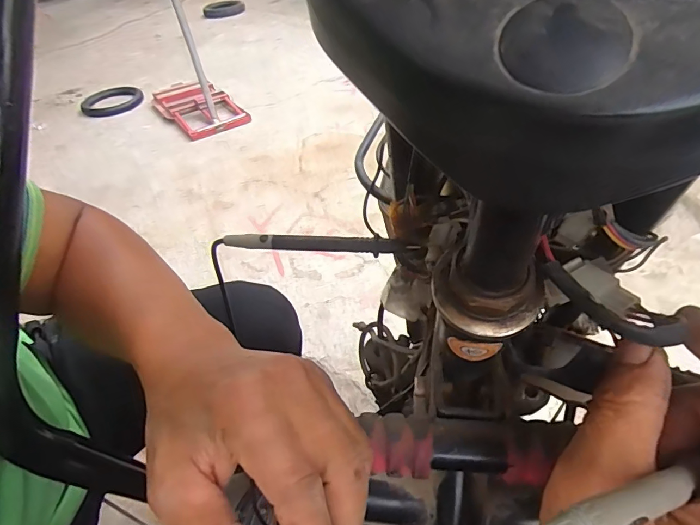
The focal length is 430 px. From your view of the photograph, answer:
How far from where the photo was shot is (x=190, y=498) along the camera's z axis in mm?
184

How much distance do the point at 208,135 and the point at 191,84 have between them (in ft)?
1.307

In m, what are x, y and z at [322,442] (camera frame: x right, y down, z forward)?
(-0.012, 0.077, 0.184)

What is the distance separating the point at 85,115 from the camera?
215.2cm

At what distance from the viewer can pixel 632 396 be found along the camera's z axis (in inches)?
6.18

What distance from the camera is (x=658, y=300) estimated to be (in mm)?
336

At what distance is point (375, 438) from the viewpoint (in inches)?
8.83

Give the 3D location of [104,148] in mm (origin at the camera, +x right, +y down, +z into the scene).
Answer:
(-1124, -522, 1969)

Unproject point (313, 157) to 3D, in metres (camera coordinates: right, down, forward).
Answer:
(-0.151, -0.431, 1.770)

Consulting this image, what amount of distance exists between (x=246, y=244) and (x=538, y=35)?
0.213 metres

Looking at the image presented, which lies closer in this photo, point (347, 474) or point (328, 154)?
point (347, 474)

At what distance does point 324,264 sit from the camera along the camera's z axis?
4.124ft

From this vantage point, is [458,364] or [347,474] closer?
[347,474]

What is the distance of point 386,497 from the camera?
281mm

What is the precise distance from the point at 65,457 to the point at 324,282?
89.8 cm

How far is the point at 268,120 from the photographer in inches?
81.31

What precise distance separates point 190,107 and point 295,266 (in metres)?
1.288

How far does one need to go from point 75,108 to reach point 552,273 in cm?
265.3

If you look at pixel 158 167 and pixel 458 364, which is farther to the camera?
pixel 158 167

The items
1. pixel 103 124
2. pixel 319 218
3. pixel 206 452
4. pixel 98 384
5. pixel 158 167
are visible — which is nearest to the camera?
pixel 206 452

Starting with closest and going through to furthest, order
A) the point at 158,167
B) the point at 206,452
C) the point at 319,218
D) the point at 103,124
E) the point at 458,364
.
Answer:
the point at 206,452 < the point at 458,364 < the point at 319,218 < the point at 158,167 < the point at 103,124

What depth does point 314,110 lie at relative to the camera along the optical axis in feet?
6.849

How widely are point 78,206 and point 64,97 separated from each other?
2440 millimetres
